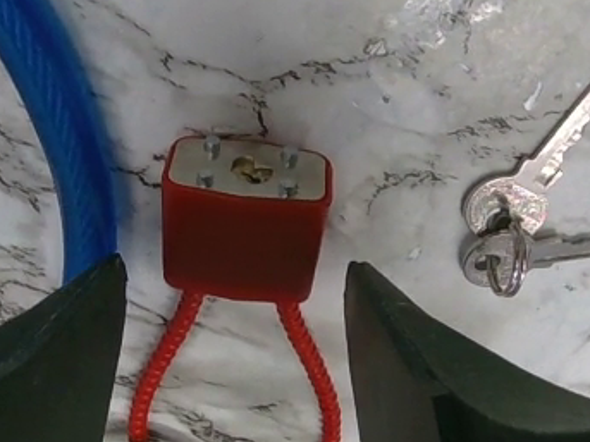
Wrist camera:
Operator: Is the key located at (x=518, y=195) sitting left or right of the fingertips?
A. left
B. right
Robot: B
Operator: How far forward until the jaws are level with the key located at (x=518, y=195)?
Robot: 1.8 centimeters
